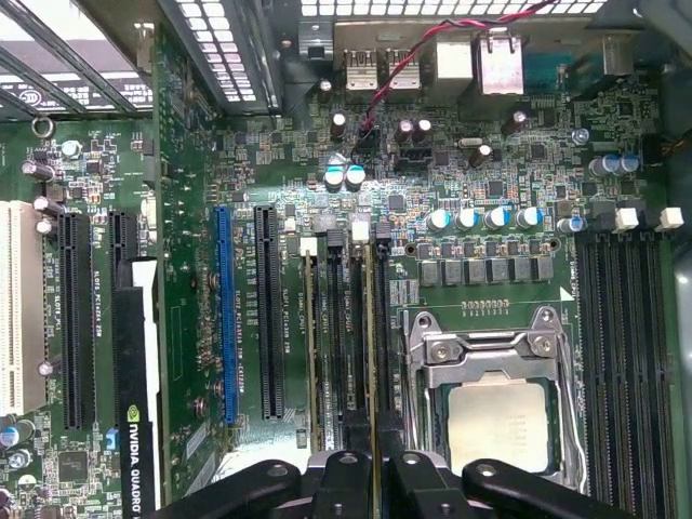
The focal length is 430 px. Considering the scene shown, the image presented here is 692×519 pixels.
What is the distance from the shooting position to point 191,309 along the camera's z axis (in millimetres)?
139

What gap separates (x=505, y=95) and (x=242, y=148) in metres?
0.112

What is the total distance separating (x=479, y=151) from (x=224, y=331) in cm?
13.3

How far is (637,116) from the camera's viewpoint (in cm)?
19.9

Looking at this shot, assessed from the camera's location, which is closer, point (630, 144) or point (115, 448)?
point (115, 448)

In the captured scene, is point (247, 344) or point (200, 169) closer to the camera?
point (200, 169)

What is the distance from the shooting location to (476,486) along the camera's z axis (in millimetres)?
104

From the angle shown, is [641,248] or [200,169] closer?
[200,169]

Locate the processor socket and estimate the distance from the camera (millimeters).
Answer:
(493,412), 183 millimeters

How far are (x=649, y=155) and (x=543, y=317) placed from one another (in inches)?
3.61

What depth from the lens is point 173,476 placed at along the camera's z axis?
11.8 centimetres

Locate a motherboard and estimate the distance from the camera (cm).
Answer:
[194, 161], 14.7 cm

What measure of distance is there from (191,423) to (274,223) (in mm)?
86

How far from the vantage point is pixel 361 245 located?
0.580 feet

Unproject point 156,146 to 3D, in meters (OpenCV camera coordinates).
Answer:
(-0.053, -0.033, 0.118)

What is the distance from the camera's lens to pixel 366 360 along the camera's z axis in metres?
0.180

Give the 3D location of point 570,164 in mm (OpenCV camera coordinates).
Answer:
(104, -46, 196)

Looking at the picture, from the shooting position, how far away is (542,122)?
19.6cm

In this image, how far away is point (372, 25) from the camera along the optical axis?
0.158 metres
